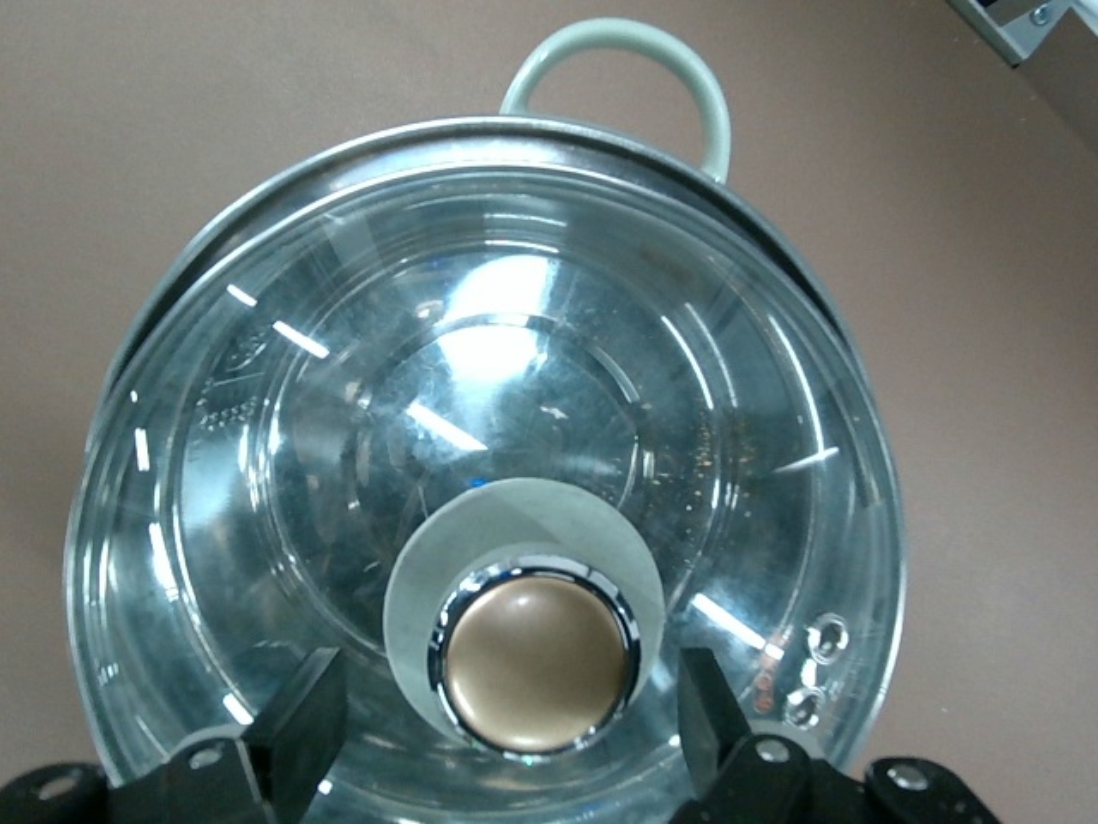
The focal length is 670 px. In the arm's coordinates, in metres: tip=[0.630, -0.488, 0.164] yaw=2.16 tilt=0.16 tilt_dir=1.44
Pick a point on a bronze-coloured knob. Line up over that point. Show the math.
Bronze-coloured knob: pixel (534, 661)
Going straight down, the gripper lands at: (512, 671)
Error right in the picture ≈ 0.003 m
Error up in the picture ≈ 0.019 m
Picture right, in the arm's axes = (cos(yaw), sin(yaw)) = (cos(2.16), sin(2.16)) = (-0.556, 0.831)
Picture up, in the arm's axes = (-sin(yaw), cos(yaw)) = (-0.831, -0.556)
Move = error right × picture right + error up × picture up = 0.003 × (-0.556, 0.831) + 0.019 × (-0.831, -0.556) = (-0.017, -0.008) m
Goal = tip + move = (0.630, -0.488) + (-0.017, -0.008) = (0.613, -0.496) m
Distance to move = √((-0.017)² + (-0.008)²) = 0.019 m
Already lined up (within 0.02 m)? 0.019 < 0.02, so yes
